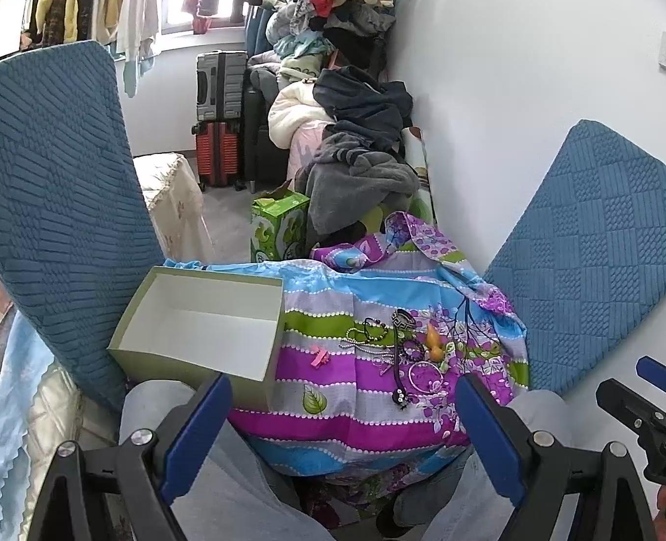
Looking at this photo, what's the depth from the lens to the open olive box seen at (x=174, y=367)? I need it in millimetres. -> 341
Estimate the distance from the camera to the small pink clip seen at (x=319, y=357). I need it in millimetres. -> 471
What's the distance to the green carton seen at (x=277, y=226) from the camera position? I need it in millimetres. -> 938
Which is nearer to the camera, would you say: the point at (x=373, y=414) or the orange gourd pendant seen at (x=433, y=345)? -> point at (x=373, y=414)
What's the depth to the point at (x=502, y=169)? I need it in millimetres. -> 674
